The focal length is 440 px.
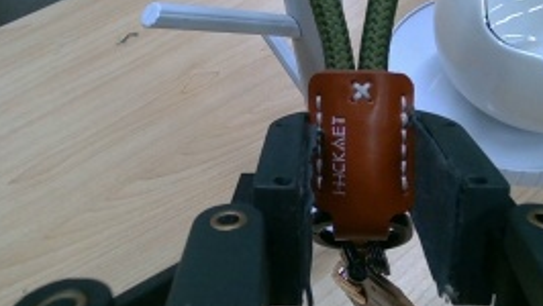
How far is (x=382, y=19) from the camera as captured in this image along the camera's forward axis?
0.088m

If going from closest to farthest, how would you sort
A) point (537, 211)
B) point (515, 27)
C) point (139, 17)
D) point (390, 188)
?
point (537, 211), point (390, 188), point (515, 27), point (139, 17)

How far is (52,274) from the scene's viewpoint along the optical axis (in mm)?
265

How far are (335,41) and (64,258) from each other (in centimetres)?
23.6

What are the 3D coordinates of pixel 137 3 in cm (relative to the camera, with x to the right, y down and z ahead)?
(-12.0, -13.6, 40.4)

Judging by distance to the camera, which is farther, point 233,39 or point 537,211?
point 233,39

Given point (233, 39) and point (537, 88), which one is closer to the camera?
point (537, 88)

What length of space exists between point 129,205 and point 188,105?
3.22 inches

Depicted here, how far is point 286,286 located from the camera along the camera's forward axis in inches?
3.14

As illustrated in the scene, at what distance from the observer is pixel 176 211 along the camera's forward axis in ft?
0.901

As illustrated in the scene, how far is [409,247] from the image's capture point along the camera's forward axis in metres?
0.237

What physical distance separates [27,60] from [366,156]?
0.375 m

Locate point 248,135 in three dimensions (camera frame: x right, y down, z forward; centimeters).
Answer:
(-1.5, -1.2, 29.8)

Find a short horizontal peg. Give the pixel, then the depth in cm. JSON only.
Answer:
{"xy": [215, 19], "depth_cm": 12.2}

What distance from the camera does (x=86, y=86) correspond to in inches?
13.78

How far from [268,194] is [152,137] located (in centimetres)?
24.9

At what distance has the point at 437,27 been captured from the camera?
236 mm

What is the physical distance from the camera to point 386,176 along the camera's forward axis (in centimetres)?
9.0
